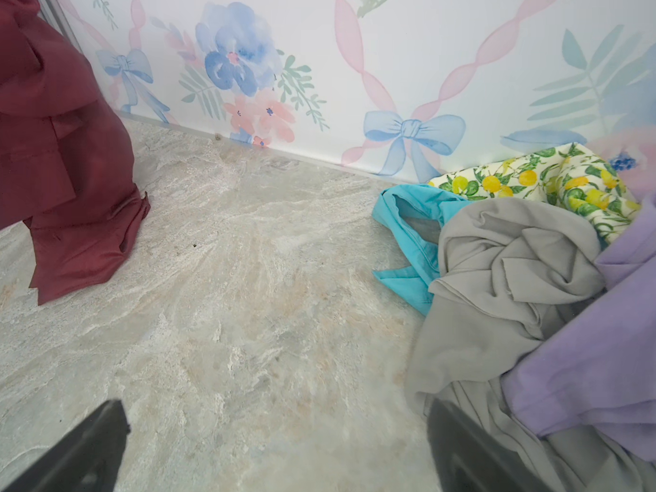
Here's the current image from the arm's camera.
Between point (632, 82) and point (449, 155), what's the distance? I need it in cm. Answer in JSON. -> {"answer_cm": 19.2}
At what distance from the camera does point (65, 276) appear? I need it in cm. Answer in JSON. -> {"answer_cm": 39.7}
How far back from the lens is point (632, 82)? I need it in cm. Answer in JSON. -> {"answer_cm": 40.0}
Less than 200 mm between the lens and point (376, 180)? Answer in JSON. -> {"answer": false}
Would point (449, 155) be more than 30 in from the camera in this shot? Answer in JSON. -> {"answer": false}
